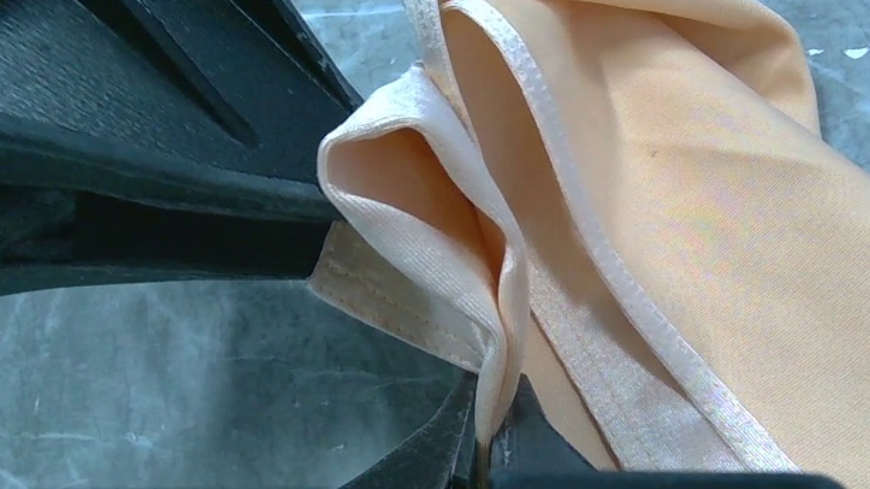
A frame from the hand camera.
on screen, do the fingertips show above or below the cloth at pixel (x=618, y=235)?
below
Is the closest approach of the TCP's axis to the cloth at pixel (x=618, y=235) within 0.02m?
no
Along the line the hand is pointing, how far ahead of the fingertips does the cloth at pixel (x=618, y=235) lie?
approximately 3.4cm
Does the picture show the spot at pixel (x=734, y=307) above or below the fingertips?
above
